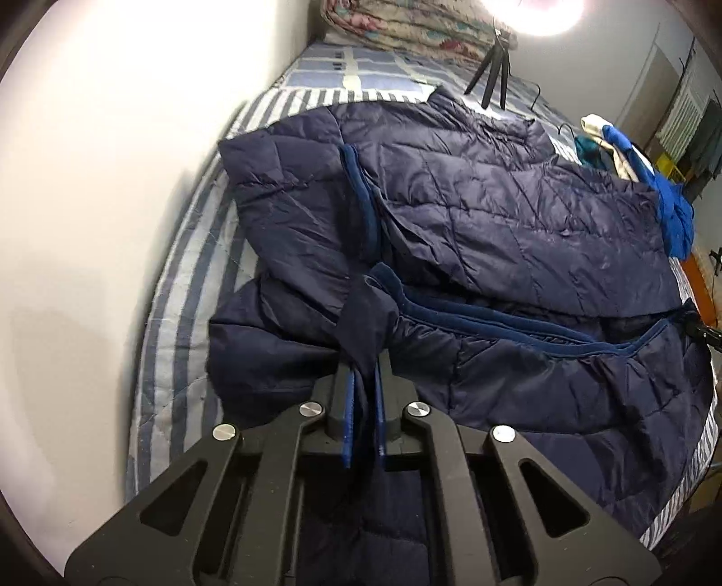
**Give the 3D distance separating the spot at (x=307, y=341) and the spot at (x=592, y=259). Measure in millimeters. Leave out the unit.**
266

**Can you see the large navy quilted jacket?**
Yep

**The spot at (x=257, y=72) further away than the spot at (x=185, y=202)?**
Yep

